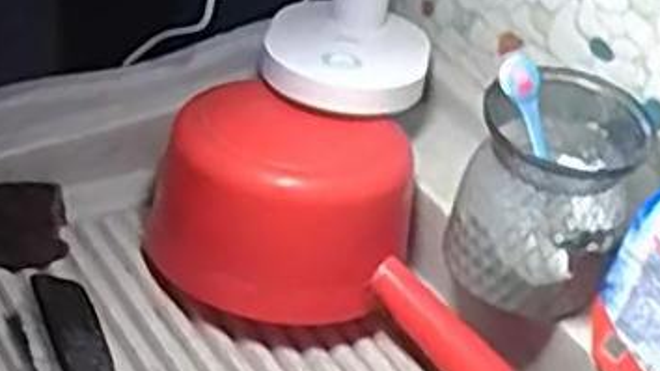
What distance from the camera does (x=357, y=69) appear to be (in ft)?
2.558

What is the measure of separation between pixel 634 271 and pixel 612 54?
16.0 centimetres

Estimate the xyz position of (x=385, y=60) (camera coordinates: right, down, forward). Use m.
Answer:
(0.040, -0.091, 0.802)

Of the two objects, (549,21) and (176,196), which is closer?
(176,196)

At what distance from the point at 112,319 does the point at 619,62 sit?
36.6cm

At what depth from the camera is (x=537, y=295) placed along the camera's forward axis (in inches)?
26.88

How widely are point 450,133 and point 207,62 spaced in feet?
0.635

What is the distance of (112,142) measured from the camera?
0.811 m

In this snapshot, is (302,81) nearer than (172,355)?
No

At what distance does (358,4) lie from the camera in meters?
0.831

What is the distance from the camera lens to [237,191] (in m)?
0.676

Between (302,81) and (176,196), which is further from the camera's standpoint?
(302,81)

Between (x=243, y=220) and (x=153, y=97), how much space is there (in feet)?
0.619

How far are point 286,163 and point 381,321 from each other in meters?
0.140

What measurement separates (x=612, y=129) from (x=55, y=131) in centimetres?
38.7

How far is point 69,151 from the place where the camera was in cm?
79.5

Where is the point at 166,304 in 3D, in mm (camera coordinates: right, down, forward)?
(-110, 80, 729)

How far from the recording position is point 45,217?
74.7cm

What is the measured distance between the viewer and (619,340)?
2.134 ft

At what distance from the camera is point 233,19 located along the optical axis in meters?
0.857

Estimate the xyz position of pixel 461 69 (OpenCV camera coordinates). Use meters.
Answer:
(0.102, -0.089, 0.858)
